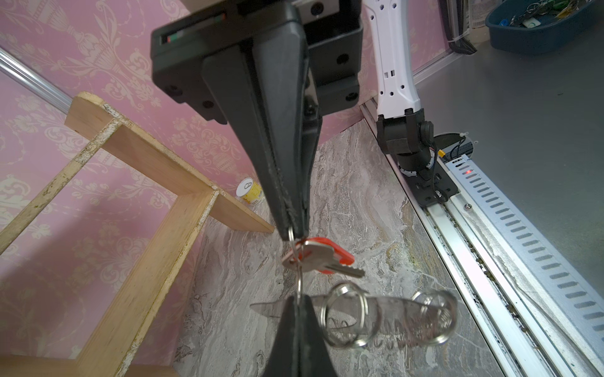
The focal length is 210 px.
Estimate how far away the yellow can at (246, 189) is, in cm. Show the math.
True size: about 9.2 cm
Edges: (240, 183), (259, 200)
Apparent size = sqrt((259 - 240)^2 + (200 - 183)^2) = 25 px
Depth = focal length * true size / apparent size = 210 * 9.2 / 25 = 77.3 cm
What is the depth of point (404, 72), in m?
0.340
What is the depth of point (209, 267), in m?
0.705
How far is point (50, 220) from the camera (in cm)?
51.0
